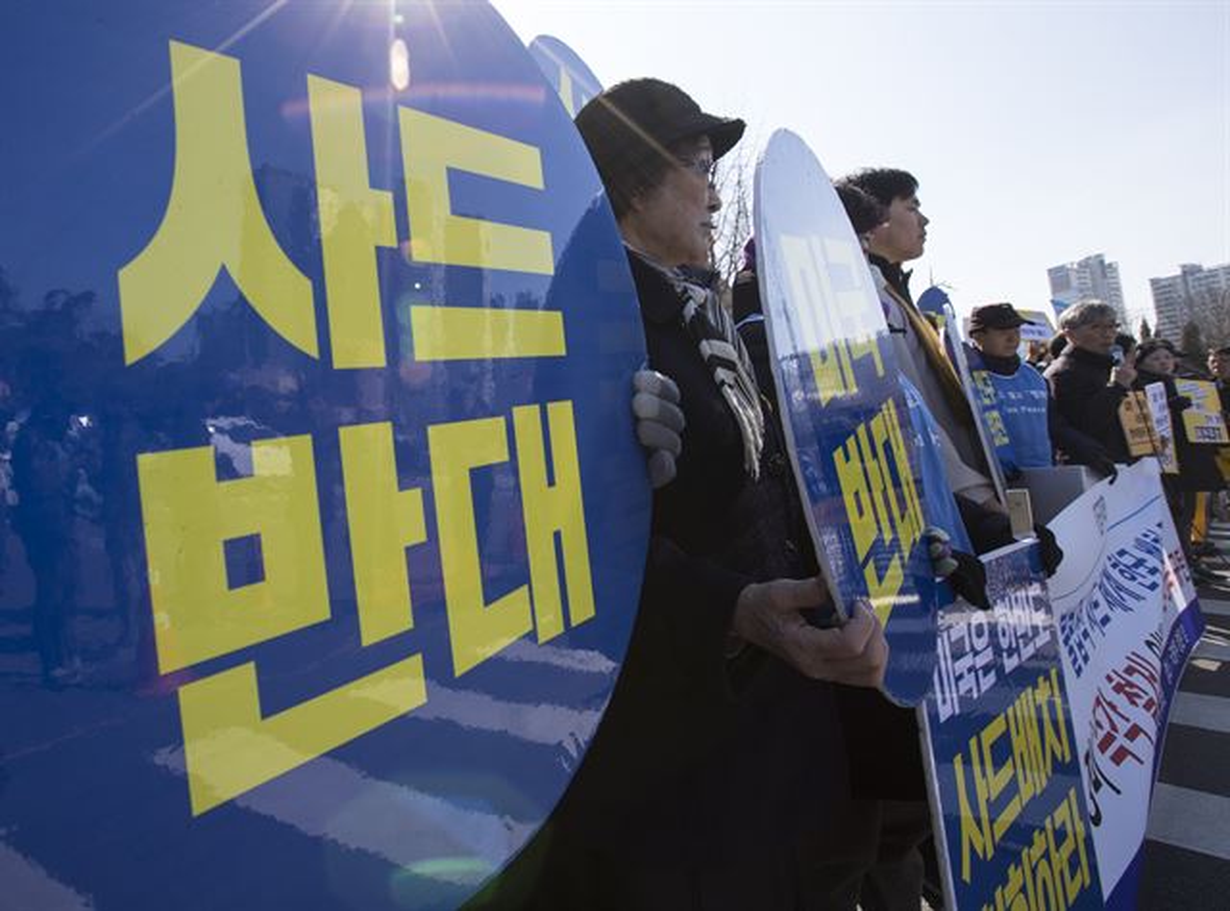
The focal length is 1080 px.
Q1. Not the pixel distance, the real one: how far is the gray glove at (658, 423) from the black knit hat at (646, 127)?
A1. 0.57 m.

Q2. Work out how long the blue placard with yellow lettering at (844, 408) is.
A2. 0.88 m.

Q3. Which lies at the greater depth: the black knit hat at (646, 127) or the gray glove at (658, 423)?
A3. The black knit hat.

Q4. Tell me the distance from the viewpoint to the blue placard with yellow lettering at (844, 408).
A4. 1.61 m.

